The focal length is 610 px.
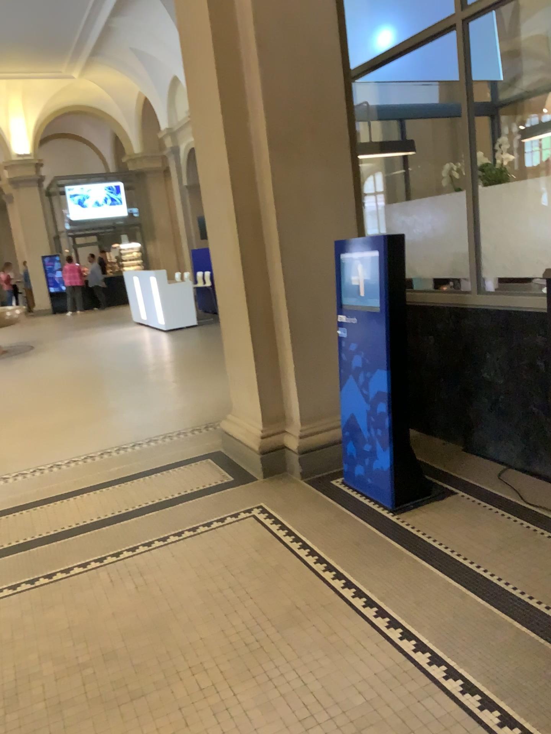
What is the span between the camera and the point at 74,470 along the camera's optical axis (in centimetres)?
436

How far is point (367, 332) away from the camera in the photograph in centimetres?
315

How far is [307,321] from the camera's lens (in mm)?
3756

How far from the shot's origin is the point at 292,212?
3.61m

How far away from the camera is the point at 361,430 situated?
3264 mm

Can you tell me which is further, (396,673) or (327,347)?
(327,347)

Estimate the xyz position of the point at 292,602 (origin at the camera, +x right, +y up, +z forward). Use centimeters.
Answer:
(7, -96, 249)

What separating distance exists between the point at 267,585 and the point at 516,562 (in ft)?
3.46

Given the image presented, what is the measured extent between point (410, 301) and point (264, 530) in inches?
75.2

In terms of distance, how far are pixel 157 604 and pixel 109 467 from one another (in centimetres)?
190

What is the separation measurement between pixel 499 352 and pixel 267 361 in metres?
1.37

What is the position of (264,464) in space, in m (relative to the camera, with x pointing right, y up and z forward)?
(-0.08, -0.63, 3.88)

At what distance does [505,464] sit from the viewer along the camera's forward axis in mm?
3566

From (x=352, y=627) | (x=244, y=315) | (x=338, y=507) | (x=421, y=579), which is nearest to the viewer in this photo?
(x=352, y=627)

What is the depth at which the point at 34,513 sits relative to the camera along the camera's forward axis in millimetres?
3691

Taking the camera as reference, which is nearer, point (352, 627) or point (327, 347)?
point (352, 627)

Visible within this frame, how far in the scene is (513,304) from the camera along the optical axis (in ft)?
11.0

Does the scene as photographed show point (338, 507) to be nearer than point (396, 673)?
No

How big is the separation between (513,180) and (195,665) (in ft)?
9.18

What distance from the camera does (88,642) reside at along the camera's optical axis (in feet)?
7.87

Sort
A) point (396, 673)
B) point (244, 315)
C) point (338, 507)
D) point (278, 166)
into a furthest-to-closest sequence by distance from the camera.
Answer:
1. point (244, 315)
2. point (278, 166)
3. point (338, 507)
4. point (396, 673)

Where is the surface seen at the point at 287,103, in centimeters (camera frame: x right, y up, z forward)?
(6, 149, 350)

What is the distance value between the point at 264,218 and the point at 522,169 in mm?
1577
